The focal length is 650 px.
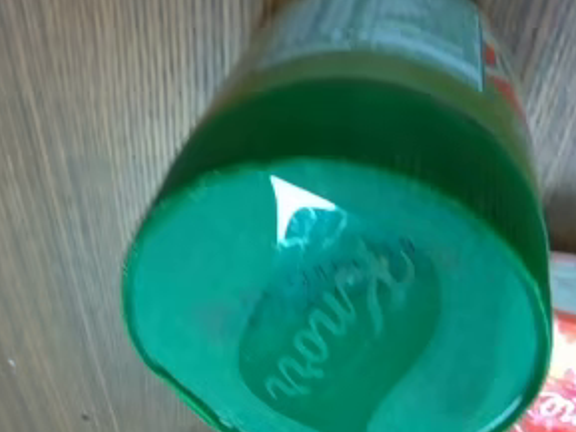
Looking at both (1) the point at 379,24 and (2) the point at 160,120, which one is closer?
(1) the point at 379,24

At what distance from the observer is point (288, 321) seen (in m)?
0.096

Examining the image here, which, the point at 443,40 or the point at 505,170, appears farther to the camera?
the point at 443,40

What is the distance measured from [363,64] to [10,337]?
0.215 meters

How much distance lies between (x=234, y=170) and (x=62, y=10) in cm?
10.9

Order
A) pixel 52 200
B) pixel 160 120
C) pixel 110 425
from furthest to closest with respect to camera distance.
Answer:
pixel 110 425 > pixel 52 200 > pixel 160 120

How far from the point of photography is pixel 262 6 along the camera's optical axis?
15.7 centimetres

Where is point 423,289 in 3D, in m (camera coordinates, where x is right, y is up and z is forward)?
(0.018, -0.010, 0.088)

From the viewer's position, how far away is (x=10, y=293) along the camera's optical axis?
24.0cm

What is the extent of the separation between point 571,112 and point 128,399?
0.199m

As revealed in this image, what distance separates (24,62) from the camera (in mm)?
179

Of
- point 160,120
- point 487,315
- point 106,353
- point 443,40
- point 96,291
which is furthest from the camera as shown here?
point 106,353

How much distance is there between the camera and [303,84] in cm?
9.6

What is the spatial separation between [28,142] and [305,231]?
0.456ft

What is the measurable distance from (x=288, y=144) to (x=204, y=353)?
4.0 cm

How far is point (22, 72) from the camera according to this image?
0.181 metres

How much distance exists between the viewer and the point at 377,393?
10.1 cm

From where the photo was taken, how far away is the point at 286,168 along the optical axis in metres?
0.082

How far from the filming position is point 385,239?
0.084 m

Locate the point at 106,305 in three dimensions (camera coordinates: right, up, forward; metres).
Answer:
(-0.067, -0.033, 0.232)

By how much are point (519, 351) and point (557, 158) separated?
88 mm

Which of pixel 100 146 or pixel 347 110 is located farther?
pixel 100 146

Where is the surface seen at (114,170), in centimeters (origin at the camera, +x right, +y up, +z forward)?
(-5.3, 1.4, 19.5)
